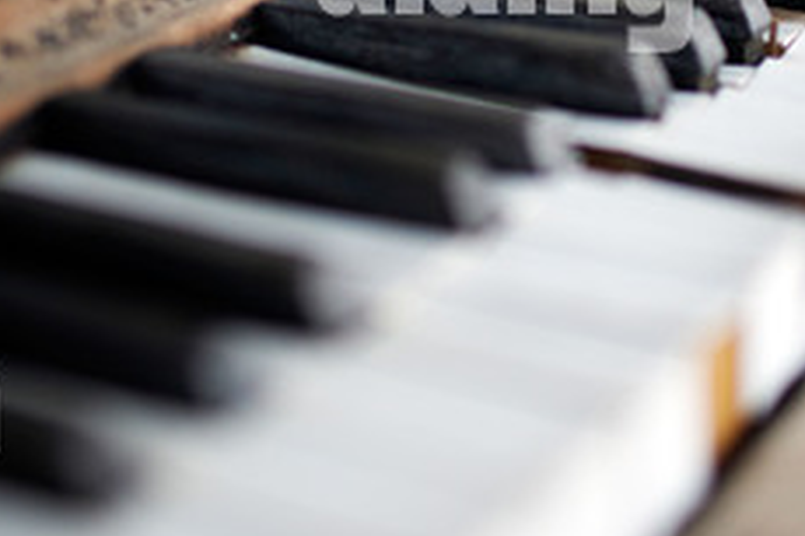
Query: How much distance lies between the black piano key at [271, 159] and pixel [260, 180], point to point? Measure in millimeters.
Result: 4
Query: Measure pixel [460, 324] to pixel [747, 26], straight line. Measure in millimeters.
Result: 132
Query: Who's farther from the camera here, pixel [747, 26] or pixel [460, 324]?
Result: pixel [747, 26]
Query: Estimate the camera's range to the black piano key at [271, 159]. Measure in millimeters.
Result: 406
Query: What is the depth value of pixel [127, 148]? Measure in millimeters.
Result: 415
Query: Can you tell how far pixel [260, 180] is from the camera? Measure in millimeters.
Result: 405
